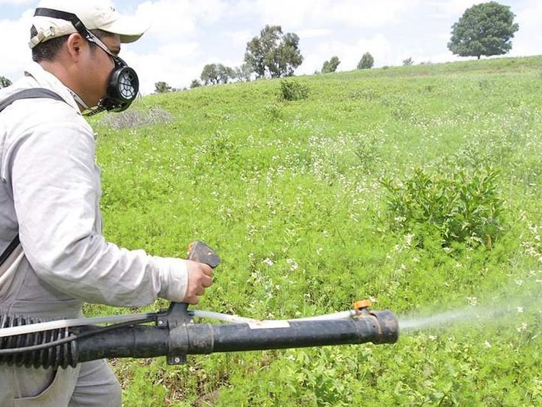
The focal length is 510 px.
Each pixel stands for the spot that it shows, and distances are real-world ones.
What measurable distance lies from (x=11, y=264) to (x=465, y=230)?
180 inches

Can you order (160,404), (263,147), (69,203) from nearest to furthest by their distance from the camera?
1. (69,203)
2. (160,404)
3. (263,147)

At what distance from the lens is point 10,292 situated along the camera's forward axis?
6.13 feet

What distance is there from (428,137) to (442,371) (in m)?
8.20

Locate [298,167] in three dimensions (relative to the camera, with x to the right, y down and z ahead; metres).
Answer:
(0.45, -0.62, 8.81)

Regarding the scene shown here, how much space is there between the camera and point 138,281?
5.75 ft

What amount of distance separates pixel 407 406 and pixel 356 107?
14697 mm

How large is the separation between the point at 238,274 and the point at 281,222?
54.5 inches

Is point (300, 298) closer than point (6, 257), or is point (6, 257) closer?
point (6, 257)

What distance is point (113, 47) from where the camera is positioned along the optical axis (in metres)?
2.14

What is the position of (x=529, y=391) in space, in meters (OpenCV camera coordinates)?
(1.58, 1.15, 3.24)

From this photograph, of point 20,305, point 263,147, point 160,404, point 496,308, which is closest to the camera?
point 20,305

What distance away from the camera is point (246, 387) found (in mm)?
3308

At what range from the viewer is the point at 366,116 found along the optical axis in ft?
49.2

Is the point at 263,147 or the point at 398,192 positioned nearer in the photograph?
the point at 398,192

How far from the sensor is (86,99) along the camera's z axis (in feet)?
6.92

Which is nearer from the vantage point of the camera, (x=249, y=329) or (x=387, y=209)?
(x=249, y=329)

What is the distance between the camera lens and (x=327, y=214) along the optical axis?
245 inches

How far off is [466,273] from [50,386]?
3.75m

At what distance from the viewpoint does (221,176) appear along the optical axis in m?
8.48

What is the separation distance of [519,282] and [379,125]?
8.75 meters

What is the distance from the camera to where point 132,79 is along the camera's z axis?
2.19 m

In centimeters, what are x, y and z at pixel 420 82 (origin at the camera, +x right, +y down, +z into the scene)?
(728, -595, 2580)
